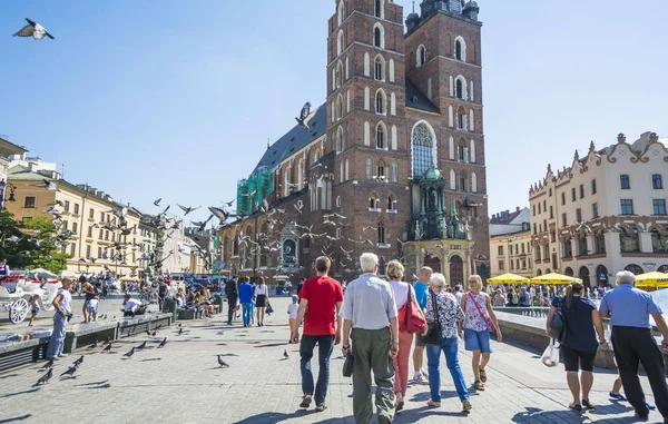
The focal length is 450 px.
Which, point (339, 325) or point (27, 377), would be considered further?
point (27, 377)

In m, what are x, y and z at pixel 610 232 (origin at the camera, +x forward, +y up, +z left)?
(40.62, -1.79, -24.78)

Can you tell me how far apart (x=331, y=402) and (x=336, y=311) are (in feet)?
3.87

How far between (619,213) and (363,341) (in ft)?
145

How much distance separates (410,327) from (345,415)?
1.27 metres

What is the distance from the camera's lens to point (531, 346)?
11141 millimetres

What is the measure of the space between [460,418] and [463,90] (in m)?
44.5

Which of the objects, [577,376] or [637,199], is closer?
[577,376]

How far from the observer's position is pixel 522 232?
62.0m

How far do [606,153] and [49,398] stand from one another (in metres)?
47.6

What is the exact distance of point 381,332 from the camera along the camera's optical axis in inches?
189

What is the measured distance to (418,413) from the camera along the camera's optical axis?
17.8 ft

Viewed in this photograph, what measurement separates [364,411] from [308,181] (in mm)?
41603

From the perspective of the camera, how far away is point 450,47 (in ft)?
150

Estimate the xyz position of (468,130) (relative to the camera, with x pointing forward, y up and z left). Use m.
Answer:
(45.03, 8.07, -13.32)

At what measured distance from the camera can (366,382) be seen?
4.74m

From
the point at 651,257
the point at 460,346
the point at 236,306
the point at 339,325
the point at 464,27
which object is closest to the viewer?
the point at 339,325

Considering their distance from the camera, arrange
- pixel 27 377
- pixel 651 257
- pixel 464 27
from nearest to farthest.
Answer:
pixel 27 377
pixel 651 257
pixel 464 27

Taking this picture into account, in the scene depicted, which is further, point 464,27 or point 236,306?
point 464,27

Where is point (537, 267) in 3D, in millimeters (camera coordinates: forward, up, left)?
(55062, -6757, -24665)

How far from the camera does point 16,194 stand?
41.2 meters

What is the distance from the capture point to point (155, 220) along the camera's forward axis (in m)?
17.0

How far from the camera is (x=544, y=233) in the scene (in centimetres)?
5303
